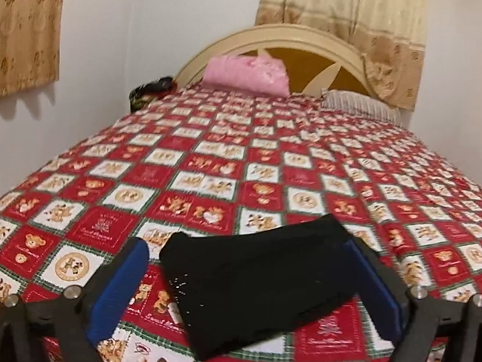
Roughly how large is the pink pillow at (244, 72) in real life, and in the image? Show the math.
True size ≈ 55.3 cm
Edges: (205, 67), (288, 79)
Size in pixels = √((288 − 205)² + (79 − 67)²) = 84 px
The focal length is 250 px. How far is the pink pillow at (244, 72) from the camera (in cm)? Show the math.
Distance from the camera = focal length × true size / size in pixels = 250 × 55.3 / 84 = 164.6 cm
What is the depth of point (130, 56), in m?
1.888
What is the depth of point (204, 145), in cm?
70.9
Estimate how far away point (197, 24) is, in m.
1.766
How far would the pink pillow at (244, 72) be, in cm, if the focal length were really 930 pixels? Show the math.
Distance from the camera = focal length × true size / size in pixels = 930 × 55.3 / 84 = 612.2 cm
